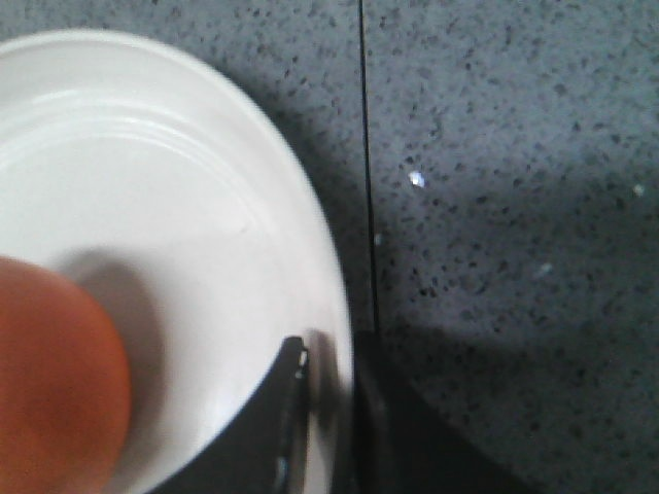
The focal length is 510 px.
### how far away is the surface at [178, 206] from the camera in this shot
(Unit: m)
Roughly 0.151m from the viewpoint.

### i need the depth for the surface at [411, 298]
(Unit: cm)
13.1cm, roughly.

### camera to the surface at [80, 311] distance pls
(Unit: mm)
I'd estimate 128mm.

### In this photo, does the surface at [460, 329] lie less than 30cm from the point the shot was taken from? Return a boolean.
true

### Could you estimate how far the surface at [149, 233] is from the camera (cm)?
The surface at [149, 233] sits about 15.2cm away.

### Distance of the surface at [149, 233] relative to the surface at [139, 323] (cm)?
I'd say 2.7cm.

